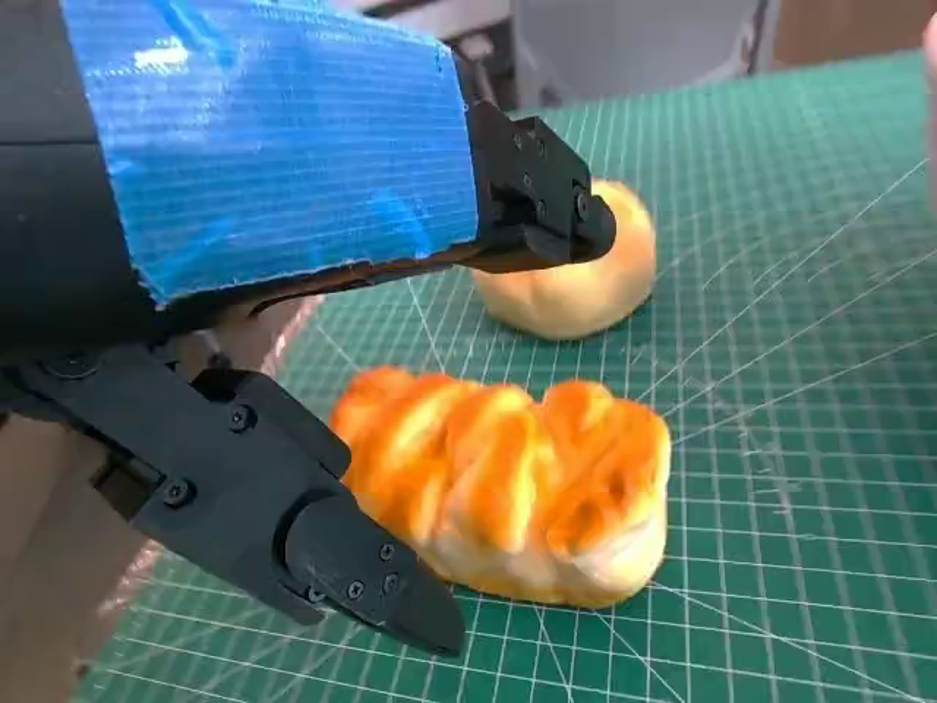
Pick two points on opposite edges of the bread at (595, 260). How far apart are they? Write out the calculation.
Physical size ≈ 7.1 cm
Opposite edges: (508, 324), (650, 221)
Apparent size = sqrt((650 - 508)^2 + (324 - 221)^2) = 175 px
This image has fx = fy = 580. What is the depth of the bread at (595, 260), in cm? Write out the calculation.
Depth = focal length * physical size / apparent size = 580 * 7.1 / 175 = 23.5 cm
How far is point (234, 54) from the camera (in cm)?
5.8
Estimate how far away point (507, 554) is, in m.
0.141
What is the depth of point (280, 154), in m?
0.062
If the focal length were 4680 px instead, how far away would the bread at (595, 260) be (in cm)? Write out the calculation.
Depth = focal length * physical size / apparent size = 4680 * 7.1 / 175 = 189.9 cm
